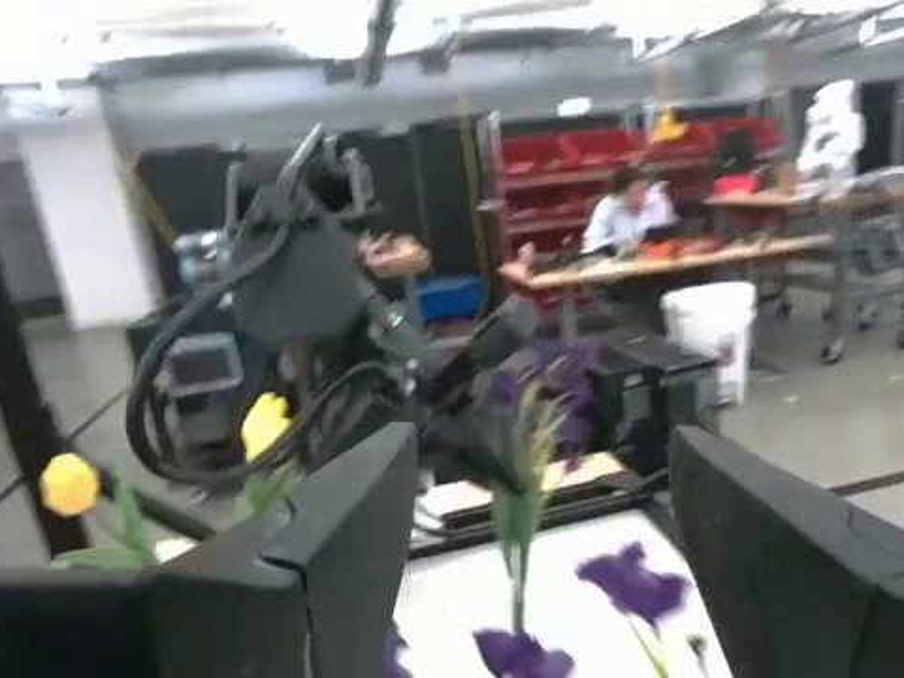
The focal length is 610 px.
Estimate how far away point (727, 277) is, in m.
3.68
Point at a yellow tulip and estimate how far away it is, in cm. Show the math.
Pixel: (70, 477)
Endpoints: (70, 452), (70, 515)
Apparent size = 515 - 452 = 63 px
Physical size ~ 4.7 cm
Depth = focal length * physical size / apparent size = 610 * 4.7 / 63 = 45.5 cm
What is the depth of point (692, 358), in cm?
247.8
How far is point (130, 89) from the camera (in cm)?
444.3
